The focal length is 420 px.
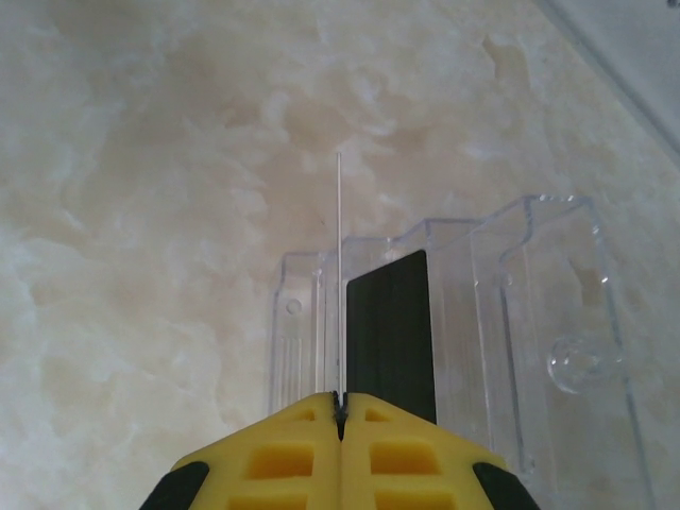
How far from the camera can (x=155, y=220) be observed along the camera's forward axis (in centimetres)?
20.9

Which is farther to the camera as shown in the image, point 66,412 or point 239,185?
point 239,185

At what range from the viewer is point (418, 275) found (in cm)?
14.5

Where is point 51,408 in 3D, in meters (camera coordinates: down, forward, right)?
(0.064, 0.177, -0.123)

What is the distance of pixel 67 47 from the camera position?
232 millimetres

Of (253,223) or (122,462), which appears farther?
(253,223)

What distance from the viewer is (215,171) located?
22.2 cm

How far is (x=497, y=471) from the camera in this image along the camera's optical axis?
0.061 meters

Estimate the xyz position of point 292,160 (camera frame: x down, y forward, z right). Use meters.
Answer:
(-0.055, 0.231, -0.026)

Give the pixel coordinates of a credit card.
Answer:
(339, 276)

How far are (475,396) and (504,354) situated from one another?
0.090ft

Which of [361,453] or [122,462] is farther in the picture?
[122,462]

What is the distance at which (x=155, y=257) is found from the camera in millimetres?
203

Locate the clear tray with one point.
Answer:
(531, 319)

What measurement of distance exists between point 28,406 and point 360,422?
171 mm

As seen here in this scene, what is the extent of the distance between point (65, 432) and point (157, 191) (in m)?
0.117

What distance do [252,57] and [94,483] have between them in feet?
0.763

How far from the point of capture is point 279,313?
0.669ft

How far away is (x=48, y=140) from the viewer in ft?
0.700
